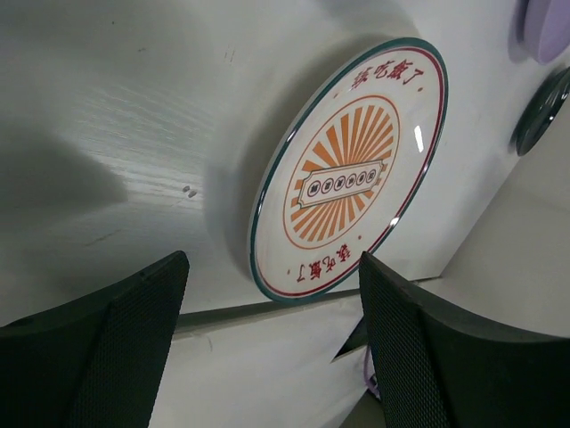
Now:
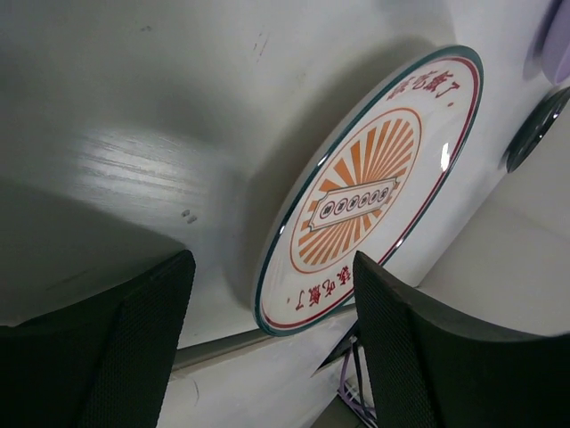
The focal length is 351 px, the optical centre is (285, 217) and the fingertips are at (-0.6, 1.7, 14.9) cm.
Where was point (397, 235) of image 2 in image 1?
[392, 214]
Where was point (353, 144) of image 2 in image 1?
[327, 128]
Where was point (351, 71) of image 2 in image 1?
[314, 68]
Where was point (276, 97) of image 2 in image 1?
[248, 95]
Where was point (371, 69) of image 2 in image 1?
[330, 64]
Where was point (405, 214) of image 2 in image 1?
[397, 194]
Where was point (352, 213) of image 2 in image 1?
[342, 193]
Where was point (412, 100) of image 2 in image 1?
[380, 88]
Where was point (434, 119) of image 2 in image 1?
[408, 104]
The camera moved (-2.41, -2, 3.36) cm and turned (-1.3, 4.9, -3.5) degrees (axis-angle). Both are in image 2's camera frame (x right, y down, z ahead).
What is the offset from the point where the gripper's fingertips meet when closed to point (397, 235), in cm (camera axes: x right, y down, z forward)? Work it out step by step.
Same point in image 1: (392, 214)
Lens distortion: small
Without the rotation = (392, 214) rotated by (1.3, -4.9, 3.5) degrees = (360, 212)
Disparity in x = 360 - 397 = -37 px
Pixels from centre = 360 - 285 = 75 px
Depth = (focal length · move right - pixels from centre · move ahead) / disparity = (351 · (-2.41) - 75 · 3.36) / (-37) = (-845.91 - 252) / (-37) = -1097.91 / (-37) = 29.7 cm
Right of the camera = (x - centre x) · depth / focal length = (397 - 285) · 29.7 / 351 = 9.5 cm
Down from the camera = (y - centre y) · depth / focal length = (235 - 217) · 29.7 / 351 = 1.5 cm
From the fingertips = (right, down, depth) - fingertips = (9.5, 1.5, 29.7) - (-0.6, 1.7, 14.9) = (10.1, -0.2, 14.8) cm
Between the fingers? no
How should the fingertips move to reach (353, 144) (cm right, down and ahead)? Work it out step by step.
Same point in image 1: (327, 128)
Lens distortion: small
Without the rotation = (327, 128) rotated by (1.3, -4.9, 3.5) degrees = (303, 122)
Disparity in x = 303 - 353 = -50 px
Pixels from centre = 303 - 285 = 18 px
Depth = (focal length · move right - pixels from centre · move ahead) / disparity = (351 · (-2.41) - 18 · 3.36) / (-50) = (-845.91 - 60.48) / (-50) = -906.39 / (-50) = 18.1 cm
Right of the camera = (x - centre x) · depth / focal length = (353 - 285) · 18.1 / 351 = 3.5 cm
Down from the camera = (y - centre y) · depth / focal length = (144 - 217) · 18.1 / 351 = -3.8 cm
From the fingertips = (right, down, depth) - fingertips = (3.5, -3.8, 18.1) - (-0.6, 1.7, 14.9) = (4.1, -5.5, 3.2) cm
Between the fingers? no
